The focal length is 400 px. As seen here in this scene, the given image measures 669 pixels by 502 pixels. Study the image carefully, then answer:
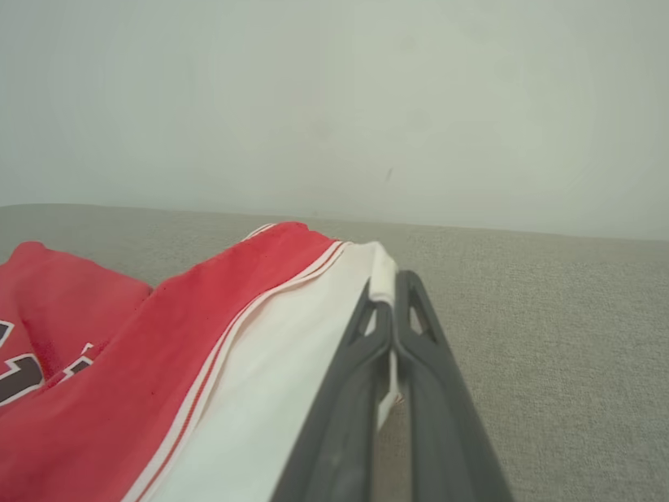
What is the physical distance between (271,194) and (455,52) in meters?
0.33

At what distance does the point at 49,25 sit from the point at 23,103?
0.15 meters

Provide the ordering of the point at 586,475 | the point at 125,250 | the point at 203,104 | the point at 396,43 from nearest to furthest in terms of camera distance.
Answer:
the point at 586,475 < the point at 125,250 < the point at 396,43 < the point at 203,104

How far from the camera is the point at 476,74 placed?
447mm

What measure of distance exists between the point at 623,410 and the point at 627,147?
369mm

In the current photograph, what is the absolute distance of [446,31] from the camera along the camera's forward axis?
440 millimetres

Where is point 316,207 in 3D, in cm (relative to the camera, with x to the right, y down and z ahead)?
(-2.3, -6.5, 60.8)

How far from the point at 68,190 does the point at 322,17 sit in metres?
0.55

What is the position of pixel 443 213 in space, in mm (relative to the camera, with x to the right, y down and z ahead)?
(153, -53, 538)

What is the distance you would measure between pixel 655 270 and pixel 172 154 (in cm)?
64.5

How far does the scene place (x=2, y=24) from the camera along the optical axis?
65.7cm

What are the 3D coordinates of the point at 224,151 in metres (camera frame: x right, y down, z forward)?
(-0.154, -0.144, 0.620)

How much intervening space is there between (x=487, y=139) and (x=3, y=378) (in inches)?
18.92

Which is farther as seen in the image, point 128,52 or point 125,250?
point 128,52

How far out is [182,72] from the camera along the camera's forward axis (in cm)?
58.6

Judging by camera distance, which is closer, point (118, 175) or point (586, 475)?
point (586, 475)

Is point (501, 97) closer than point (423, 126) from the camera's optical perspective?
Yes

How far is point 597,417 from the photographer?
17.8 cm

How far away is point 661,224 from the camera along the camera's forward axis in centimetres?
43.4

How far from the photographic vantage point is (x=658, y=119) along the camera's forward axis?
0.39 m

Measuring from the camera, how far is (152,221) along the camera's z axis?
1.566 ft

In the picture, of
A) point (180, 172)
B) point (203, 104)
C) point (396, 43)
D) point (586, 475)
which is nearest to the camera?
point (586, 475)

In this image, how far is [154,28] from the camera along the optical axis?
1.874ft
